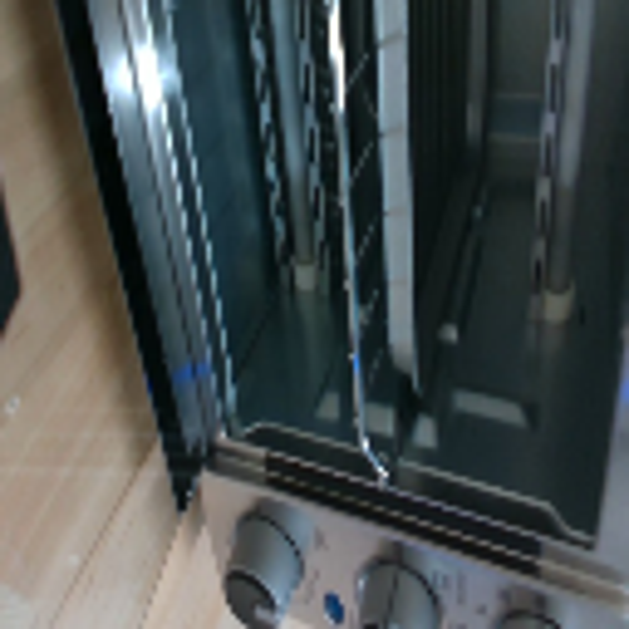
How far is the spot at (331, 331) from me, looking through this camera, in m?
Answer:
0.328
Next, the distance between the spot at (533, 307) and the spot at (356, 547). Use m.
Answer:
0.136
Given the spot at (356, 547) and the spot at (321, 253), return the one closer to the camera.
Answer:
spot at (356, 547)
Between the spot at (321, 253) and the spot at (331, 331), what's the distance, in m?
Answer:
0.035
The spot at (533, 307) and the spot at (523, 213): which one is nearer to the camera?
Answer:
spot at (533, 307)
